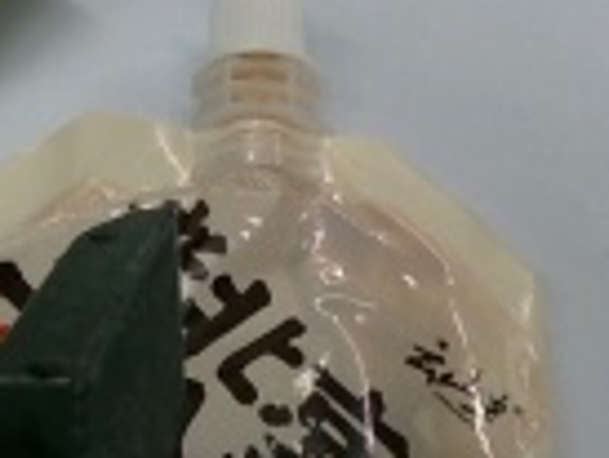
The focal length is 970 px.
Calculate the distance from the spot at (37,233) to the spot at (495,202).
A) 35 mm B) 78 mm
B
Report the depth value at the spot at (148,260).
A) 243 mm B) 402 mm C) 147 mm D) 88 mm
D
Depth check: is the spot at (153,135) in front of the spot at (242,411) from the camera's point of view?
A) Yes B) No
B
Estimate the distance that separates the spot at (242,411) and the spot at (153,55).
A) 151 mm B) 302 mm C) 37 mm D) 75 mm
D
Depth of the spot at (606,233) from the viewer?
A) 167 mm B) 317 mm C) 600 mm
A
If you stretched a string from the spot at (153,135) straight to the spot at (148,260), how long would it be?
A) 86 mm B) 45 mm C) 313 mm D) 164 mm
A
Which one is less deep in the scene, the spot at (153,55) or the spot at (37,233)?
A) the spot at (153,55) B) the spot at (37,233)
B
